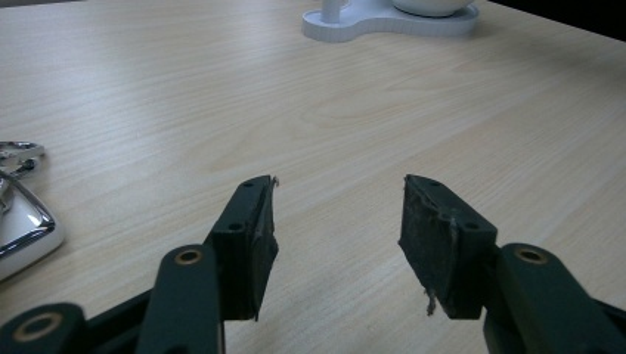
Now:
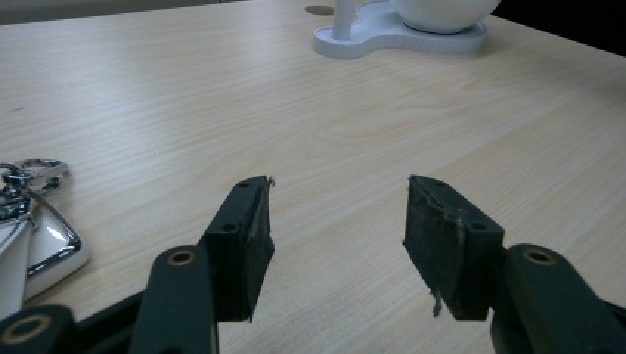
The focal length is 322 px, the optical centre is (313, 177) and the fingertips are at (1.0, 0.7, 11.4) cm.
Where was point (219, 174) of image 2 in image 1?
[203, 156]
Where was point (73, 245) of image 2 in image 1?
[46, 226]
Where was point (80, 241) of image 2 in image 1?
[54, 222]
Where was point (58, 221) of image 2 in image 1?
[31, 203]
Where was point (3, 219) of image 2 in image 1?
out of view
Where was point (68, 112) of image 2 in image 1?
[46, 96]
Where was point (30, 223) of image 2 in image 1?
[0, 204]
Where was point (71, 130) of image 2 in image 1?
[48, 113]
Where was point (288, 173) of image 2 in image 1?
[275, 153]
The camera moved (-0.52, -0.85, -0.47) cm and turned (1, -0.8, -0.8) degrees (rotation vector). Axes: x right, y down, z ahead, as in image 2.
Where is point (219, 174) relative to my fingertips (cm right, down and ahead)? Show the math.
Match in image 1: (203, 156)
Lens distortion: small
Without the rotation = (203, 156) rotated by (-1, 0.8, 0.8) degrees = (208, 160)
Shift in y = 160 − 174 = -14 px
Pixels from centre = 160 − 177 = -17 px
Depth = (focal length × move down − pixels from centre × move ahead) ÷ shift = (322 × (-0.85) − (-17) × (-0.47)) ÷ (-14) = (-273.7 − 7.99) ÷ (-14) = -281.69 ÷ (-14) = 20.1 cm
Right of the camera = (x − centre x) × depth ÷ focal length = (219 − 313) × 20.1 ÷ 322 = -5.9 cm
Down from the camera = (y − centre y) × depth ÷ focal length = (174 − 177) × 20.1 ÷ 322 = -0.2 cm
Offset = (right, down, depth) − fingertips = (-5.9, -0.2, 20.1) − (1.0, 0.7, 11.4) = (-6.9, -0.9, 8.7) cm
Would closing now pinch that exact spot? no
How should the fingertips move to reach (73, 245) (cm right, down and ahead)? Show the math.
Match in image 1: (46, 226)
Lens distortion: small
Without the rotation = (46, 226) rotated by (-1, 0.8, 0.8) degrees = (52, 227)
Shift in x = 52 − 73 = -21 px
Pixels from centre = 52 − 313 = -261 px
Depth = (focal length × move right − pixels from centre × move ahead) ÷ shift = (322 × (-0.52) − (-261) × (-0.47)) ÷ (-21) = (-167.44 − 122.67) ÷ (-21) = -290.11 ÷ (-21) = 13.8 cm
Right of the camera = (x − centre x) × depth ÷ focal length = (73 − 313) × 13.8 ÷ 322 = -10.3 cm
Down from the camera = (y − centre y) × depth ÷ focal length = (245 − 177) × 13.8 ÷ 322 = 2.9 cm
Offset = (right, down, depth) − fingertips = (-10.3, 2.9, 13.8) − (1.0, 0.7, 11.4) = (-11.3, 2.2, 2.4) cm
Would closing now pinch that exact spot? no
